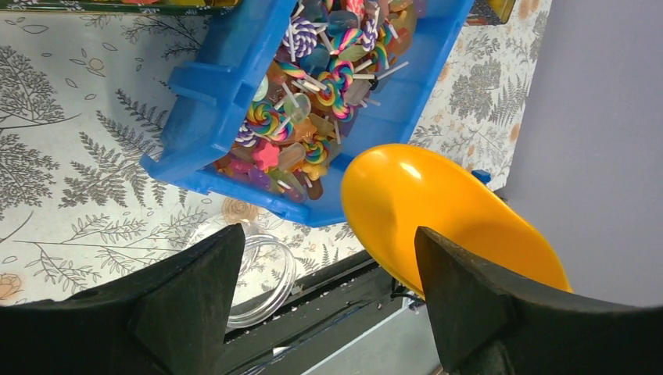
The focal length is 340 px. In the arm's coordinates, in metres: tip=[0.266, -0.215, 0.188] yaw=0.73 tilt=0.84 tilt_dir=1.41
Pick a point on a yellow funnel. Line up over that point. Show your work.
Yellow funnel: pixel (408, 191)
Going straight down, the gripper lands at: (211, 166)
Gap right in the picture ≈ 0.047 m
Gap up in the picture ≈ 0.010 m, after correcting for the viewing angle (in raw pixels, the point is below the landing spot)
Picture right, in the arm's axes = (cos(yaw), sin(yaw)) = (cos(0.73), sin(0.73)) = (0.745, 0.667)
Picture up, in the arm's axes = (-sin(yaw), cos(yaw)) = (-0.667, 0.745)
Move = gap right * picture right + gap up * picture up = 0.047 * (0.745, 0.667) + 0.010 * (-0.667, 0.745) = (0.028, 0.039) m
New position = tip + move = (0.266, -0.215) + (0.028, 0.039) = (0.294, -0.176) m
Length of the move = sqrt(0.028^2 + 0.039^2) = 0.048 m
Lined up before the move (within 0.02 m)? 0.048 >= 0.02, so no
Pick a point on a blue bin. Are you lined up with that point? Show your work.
Blue bin: pixel (215, 83)
Going straight down, the gripper lands at: (211, 166)
Gap right in the picture ≈ -0.008 m
Gap up in the picture ≈ 0.059 m
Picture right, in the arm's axes = (cos(yaw), sin(yaw)) = (cos(0.73), sin(0.73)) = (0.745, 0.667)
Picture up, in the arm's axes = (-sin(yaw), cos(yaw)) = (-0.667, 0.745)
Move = gap right * picture right + gap up * picture up = -0.008 * (0.745, 0.667) + 0.059 * (-0.667, 0.745) = (-0.045, 0.039) m
New position = tip + move = (0.266, -0.215) + (-0.045, 0.039) = (0.221, -0.176) m
Length of the move = sqrt((-0.045)^2 + 0.039^2) = 0.060 m
Lined up (within 0.02 m)? 0.060 >= 0.02, so no
